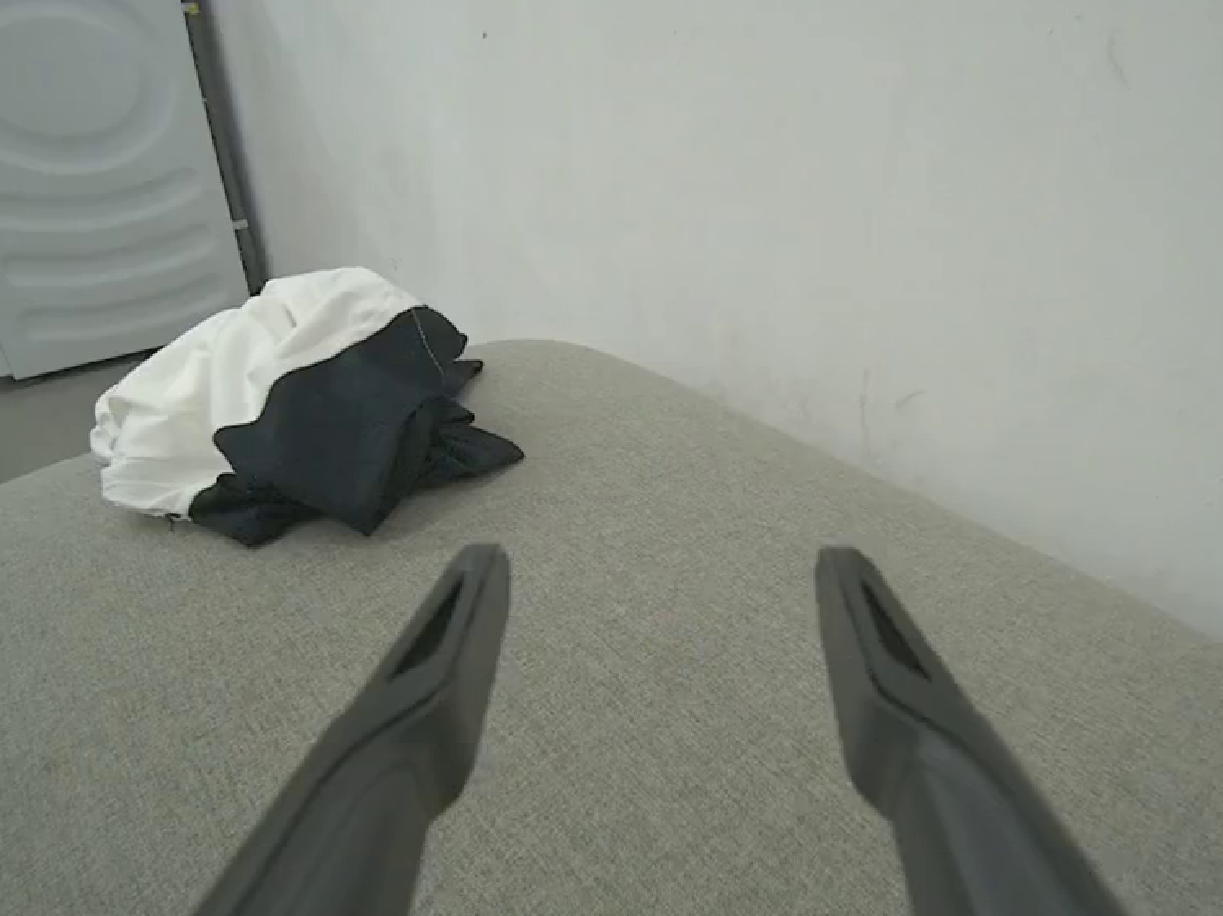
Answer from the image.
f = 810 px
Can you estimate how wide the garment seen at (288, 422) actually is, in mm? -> ~190 mm
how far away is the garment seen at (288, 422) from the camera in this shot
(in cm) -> ~37.9 cm
